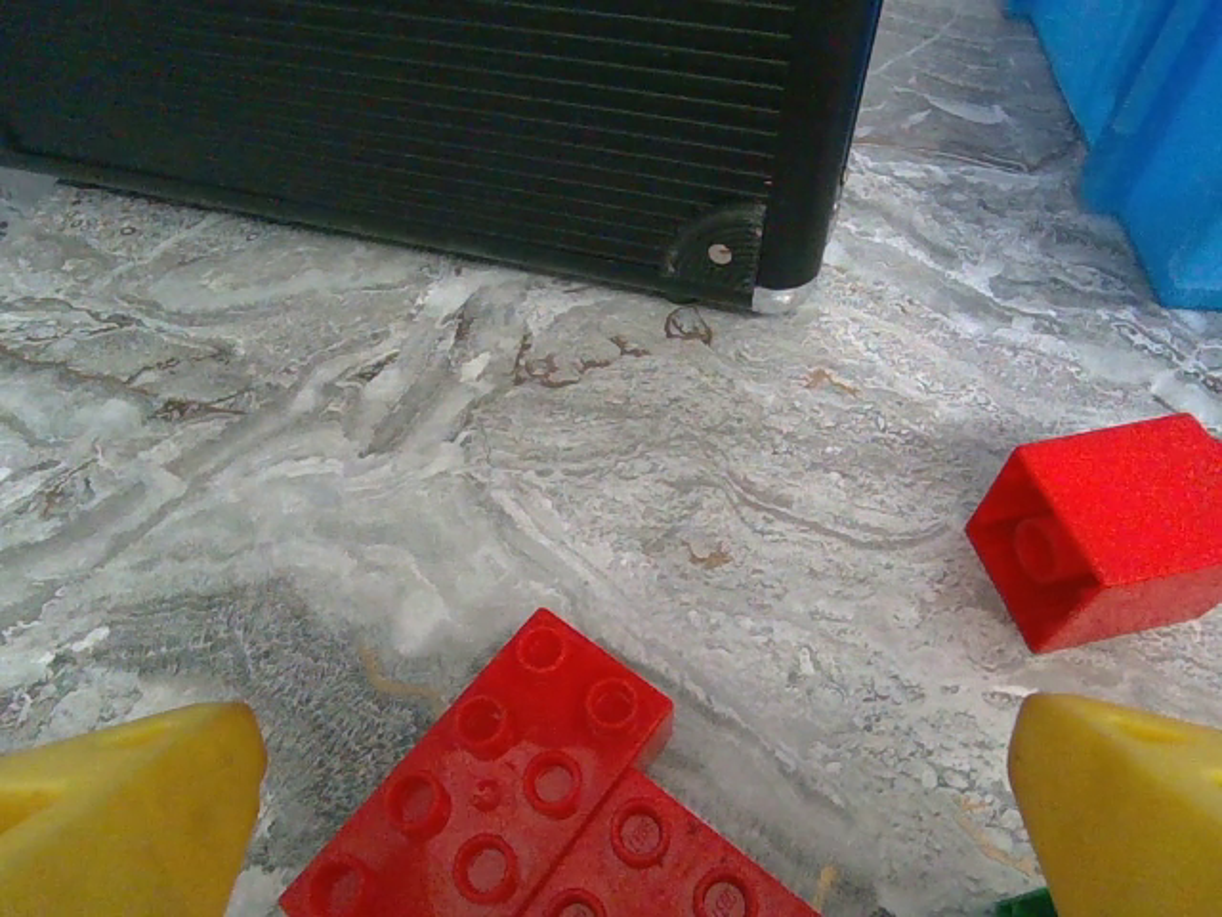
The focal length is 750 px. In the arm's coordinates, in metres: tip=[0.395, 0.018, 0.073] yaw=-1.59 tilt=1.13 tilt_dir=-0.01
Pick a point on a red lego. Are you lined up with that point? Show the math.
Red lego: at (646, 858)
Spot straight below the gripper: (635, 816)
Offset right in the picture ≈ 0.002 m
Offset up in the picture ≈ -0.006 m
Picture right, in the arm's axes = (cos(yaw), sin(yaw)) = (cos(-1.59), sin(-1.59)) = (-0.019, -1.000)
Picture up, in the arm's axes = (-sin(yaw), cos(yaw)) = (1.000, -0.019)
Move = offset right · picture right + offset up · picture up = 0.002 · (-0.019, -1.000) + (-0.006) · (1.000, -0.019) = (-0.006, -0.002) m
Goal = tip + move = (0.395, 0.018) + (-0.006, -0.002) = (0.389, 0.016) m
Length of the move = √((-0.006)² + (-0.002)²) = 0.006 m
Lined up (within 0.02 m)? 0.006 < 0.02, so yes
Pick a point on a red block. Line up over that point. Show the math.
Red block: at (1096, 526)
Spot straight below the gripper: (635, 816)
Offset right in the picture ≈ 0.085 m
Offset up in the picture ≈ 0.045 m
Picture right, in the arm's axes = (cos(yaw), sin(yaw)) = (cos(-1.59), sin(-1.59)) = (-0.019, -1.000)
Picture up, in the arm's axes = (-sin(yaw), cos(yaw)) = (1.000, -0.019)
Move = offset right · picture right + offset up · picture up = 0.085 · (-0.019, -1.000) + 0.045 · (1.000, -0.019) = (0.043, -0.086) m
Goal = tip + move = (0.395, 0.018) + (0.043, -0.086) = (0.438, -0.068) m
Length of the move = √(0.043² + (-0.086)²) = 0.096 m
Lined up to begin with (within 0.02 m)? 0.096 ≥ 0.02, so no
